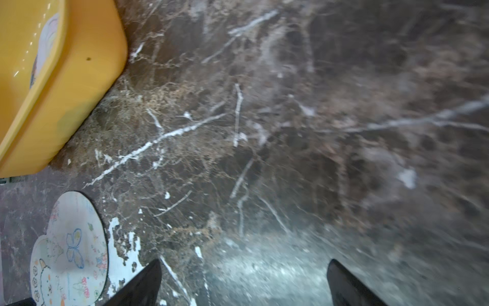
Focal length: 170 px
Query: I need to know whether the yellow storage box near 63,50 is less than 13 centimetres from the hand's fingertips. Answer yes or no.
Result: No
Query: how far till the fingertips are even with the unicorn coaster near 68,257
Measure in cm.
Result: I'd say 12 centimetres.
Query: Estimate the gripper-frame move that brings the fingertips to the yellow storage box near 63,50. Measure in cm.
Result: You'd move 17 centimetres left, 10 centimetres up and 12 centimetres forward.
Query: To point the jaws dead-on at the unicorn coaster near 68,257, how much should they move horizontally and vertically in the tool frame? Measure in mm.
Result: Aligning the claw with the unicorn coaster near 68,257 in the tool frame takes 292 millimetres left and 185 millimetres down.
